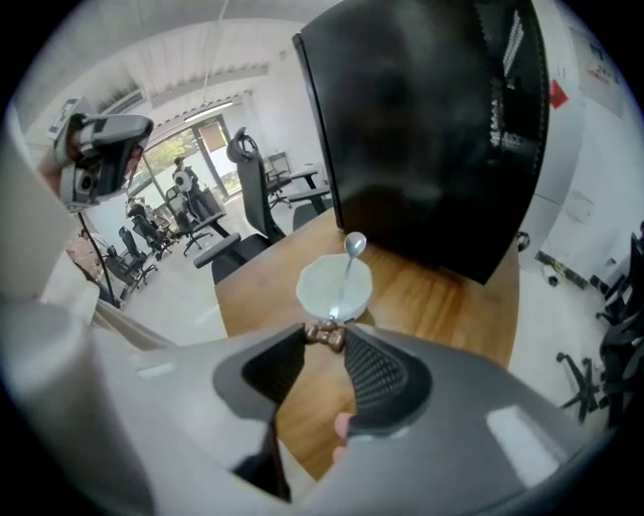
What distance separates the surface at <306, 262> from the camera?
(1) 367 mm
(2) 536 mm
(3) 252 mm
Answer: (1) 367 mm
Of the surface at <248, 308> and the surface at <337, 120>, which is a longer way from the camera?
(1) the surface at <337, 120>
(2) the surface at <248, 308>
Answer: (2) the surface at <248, 308>
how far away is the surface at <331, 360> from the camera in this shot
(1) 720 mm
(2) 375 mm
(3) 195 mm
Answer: (3) 195 mm
